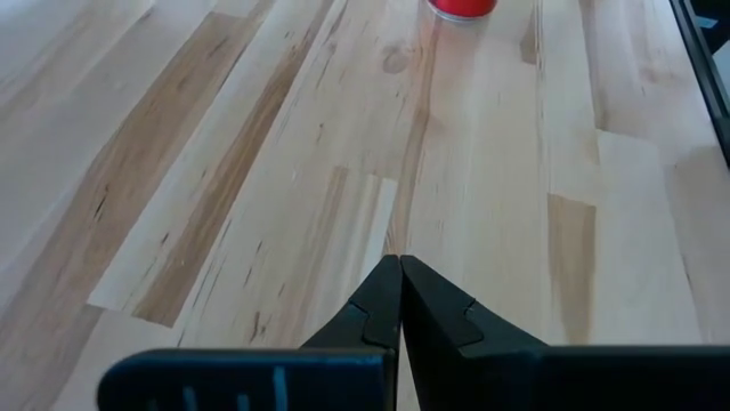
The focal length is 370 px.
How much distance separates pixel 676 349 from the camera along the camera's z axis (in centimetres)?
3.5

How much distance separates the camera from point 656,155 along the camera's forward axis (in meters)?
0.26

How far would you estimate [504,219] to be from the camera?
0.724ft

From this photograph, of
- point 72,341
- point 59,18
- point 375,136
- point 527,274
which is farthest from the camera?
point 59,18

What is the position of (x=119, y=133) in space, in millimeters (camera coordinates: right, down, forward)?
(-152, -47, 224)

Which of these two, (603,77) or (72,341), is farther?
(603,77)

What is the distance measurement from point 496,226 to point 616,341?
0.08 meters

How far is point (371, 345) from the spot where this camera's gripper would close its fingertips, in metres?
0.05

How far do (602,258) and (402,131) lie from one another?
14.4 centimetres

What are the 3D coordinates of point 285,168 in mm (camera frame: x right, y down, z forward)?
(-49, -25, 223)

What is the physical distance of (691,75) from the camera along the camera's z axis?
12.20 inches

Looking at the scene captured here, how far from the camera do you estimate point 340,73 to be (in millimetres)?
269

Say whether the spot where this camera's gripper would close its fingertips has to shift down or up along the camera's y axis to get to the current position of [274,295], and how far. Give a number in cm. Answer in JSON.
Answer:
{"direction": "down", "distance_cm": 2.4}

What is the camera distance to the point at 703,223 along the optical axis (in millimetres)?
234

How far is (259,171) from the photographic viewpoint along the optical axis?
0.722ft

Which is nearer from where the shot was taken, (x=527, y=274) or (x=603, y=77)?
(x=527, y=274)

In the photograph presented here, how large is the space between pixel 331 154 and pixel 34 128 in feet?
0.58

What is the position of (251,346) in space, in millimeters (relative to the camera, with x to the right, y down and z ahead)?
(-54, 64, 172)

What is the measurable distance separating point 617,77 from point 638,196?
0.394 feet

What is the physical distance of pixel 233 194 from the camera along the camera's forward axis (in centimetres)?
21.1

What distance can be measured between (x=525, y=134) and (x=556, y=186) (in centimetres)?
4.4

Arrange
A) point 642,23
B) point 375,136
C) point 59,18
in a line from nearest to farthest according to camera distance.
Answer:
1. point 375,136
2. point 59,18
3. point 642,23

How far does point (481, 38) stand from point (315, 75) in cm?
14.8

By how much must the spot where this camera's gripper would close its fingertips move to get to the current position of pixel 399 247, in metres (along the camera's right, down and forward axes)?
(0.008, 0.002, 0.095)

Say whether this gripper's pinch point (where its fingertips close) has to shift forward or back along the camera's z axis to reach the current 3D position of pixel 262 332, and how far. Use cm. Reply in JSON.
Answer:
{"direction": "forward", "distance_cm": 6.5}

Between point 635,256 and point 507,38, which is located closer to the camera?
point 635,256

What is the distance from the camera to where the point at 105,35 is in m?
0.27
